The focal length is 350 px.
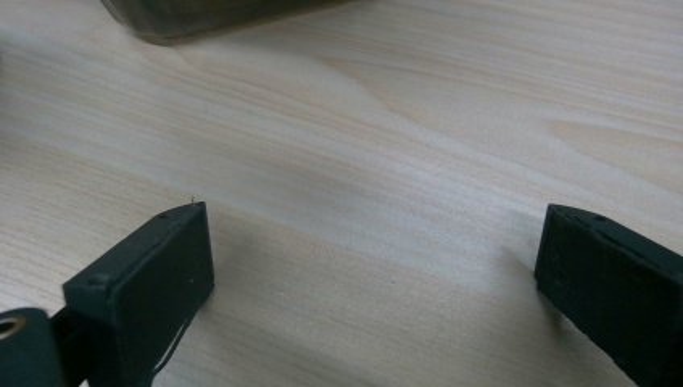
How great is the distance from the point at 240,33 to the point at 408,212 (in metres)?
0.104

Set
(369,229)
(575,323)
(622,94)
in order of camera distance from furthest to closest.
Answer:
(622,94)
(369,229)
(575,323)

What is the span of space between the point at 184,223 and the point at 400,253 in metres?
0.059

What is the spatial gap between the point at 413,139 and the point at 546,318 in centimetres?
6.6

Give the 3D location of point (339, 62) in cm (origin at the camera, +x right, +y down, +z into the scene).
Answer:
(-0.1, -5.2, 13.8)

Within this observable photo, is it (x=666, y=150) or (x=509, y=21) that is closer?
(x=666, y=150)

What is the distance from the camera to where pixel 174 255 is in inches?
2.62

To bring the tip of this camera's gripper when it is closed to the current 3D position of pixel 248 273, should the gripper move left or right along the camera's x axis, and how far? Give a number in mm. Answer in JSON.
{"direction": "left", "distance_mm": 35}

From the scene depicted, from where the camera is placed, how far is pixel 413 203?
0.358 feet

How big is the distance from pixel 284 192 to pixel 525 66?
0.346 feet

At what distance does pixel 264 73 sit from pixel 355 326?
0.098 meters

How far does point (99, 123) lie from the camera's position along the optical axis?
0.409 feet

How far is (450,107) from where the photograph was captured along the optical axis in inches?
5.00

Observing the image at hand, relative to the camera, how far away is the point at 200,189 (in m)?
0.112

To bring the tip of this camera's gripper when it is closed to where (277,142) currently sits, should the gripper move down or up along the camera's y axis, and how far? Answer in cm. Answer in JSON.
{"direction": "up", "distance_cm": 2.4}

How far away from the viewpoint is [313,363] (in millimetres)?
89

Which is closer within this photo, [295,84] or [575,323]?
[575,323]

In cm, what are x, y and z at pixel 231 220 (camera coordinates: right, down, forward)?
(-3.4, 0.8, 10.7)

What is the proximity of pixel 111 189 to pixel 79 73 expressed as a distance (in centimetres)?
5.9

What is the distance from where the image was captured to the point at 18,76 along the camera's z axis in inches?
5.34

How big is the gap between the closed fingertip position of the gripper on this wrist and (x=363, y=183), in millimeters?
10

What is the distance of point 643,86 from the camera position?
131mm

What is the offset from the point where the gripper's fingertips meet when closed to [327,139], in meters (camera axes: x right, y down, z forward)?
(-0.013, -0.025, 0.008)

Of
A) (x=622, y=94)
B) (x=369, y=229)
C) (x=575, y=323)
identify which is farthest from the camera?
(x=622, y=94)

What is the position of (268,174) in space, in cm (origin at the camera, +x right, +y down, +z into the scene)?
(-2.4, -0.6, 11.4)

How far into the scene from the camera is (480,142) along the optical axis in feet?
0.393
